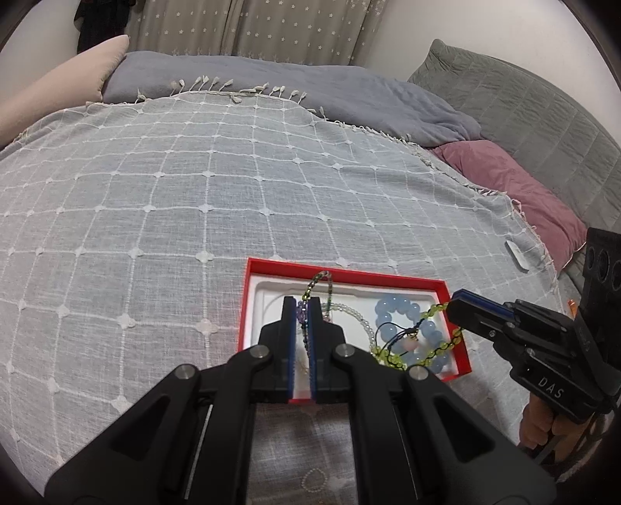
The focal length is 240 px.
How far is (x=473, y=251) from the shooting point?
1.180ft

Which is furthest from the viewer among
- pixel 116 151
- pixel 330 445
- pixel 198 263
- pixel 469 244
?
pixel 469 244

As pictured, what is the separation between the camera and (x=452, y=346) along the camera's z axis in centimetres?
15.3

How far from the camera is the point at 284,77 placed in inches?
28.14

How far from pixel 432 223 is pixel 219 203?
0.34 m

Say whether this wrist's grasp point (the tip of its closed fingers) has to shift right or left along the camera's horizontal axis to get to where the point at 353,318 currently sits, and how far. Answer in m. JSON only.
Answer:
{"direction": "right", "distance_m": 0.040}

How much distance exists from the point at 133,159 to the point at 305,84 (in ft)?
2.31

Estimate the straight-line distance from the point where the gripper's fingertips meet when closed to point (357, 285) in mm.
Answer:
69

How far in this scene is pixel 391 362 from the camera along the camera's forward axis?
0.15 m

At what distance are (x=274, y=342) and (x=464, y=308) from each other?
0.413ft

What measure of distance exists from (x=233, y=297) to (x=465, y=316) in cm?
18.0

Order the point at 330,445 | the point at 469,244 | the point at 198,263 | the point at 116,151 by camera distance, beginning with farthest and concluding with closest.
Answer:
the point at 469,244
the point at 116,151
the point at 198,263
the point at 330,445

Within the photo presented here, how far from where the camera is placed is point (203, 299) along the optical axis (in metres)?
0.18

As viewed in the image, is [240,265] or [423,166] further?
[423,166]

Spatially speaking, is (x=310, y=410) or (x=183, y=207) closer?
(x=310, y=410)

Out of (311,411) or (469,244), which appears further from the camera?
(469,244)

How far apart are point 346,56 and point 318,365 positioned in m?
2.48

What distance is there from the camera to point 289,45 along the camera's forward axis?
5.122 feet

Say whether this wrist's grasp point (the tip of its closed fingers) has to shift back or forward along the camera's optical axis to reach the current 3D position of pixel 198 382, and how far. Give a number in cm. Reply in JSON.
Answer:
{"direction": "back", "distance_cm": 6.6}

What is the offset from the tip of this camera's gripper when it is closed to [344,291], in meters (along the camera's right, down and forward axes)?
(0.034, 0.001, 0.049)

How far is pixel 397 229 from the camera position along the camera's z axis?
0.33 metres

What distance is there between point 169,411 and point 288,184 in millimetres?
312

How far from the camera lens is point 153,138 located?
13.31 inches

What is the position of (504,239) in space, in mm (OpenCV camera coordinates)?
(539, -16, 459)

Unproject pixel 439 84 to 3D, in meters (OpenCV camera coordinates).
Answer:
(0.824, -0.947, 0.992)

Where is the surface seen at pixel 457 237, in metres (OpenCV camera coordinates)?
(0.289, -0.013, 0.372)

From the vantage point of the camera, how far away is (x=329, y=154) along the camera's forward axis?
0.44m
